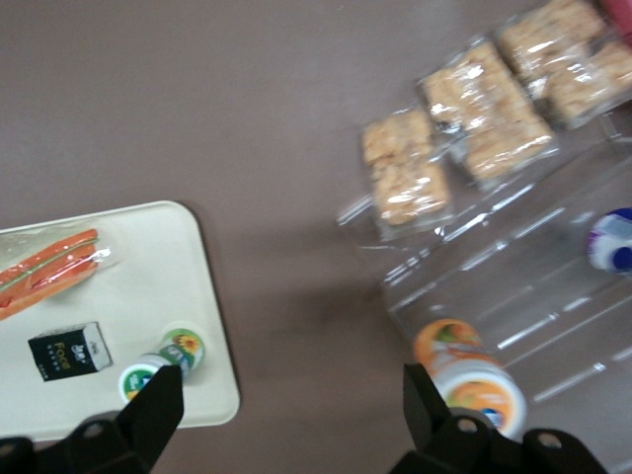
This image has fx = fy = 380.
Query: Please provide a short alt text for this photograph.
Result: A robot gripper's view of packaged food and small containers arranged on and around two trays on a table.
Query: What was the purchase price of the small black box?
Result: The photo does not show its price.
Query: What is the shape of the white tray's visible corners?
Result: Rounded.
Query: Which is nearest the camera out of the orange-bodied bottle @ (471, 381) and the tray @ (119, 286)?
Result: The closer one is the orange-bodied bottle.
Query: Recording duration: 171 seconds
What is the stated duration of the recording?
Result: 171 seconds.
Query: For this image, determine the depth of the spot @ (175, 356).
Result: 39.2 centimetres from the camera.
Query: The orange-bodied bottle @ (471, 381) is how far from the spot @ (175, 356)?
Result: Around 29.4 centimetres, point to point.
